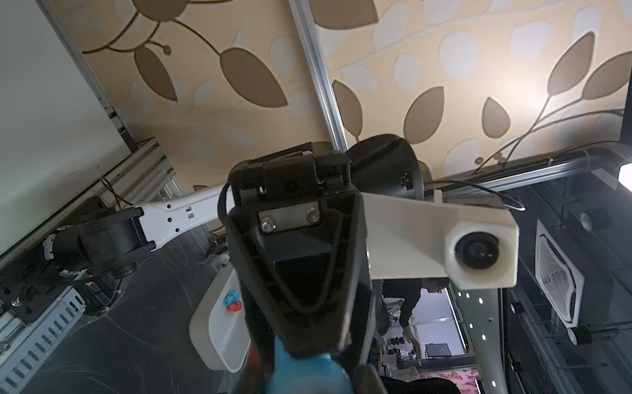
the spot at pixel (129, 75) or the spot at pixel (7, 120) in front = spot at pixel (7, 120)
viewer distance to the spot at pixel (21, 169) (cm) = 43
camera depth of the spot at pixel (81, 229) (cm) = 39
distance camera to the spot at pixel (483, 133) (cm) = 63
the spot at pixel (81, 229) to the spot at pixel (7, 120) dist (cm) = 19
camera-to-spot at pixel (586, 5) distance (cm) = 52
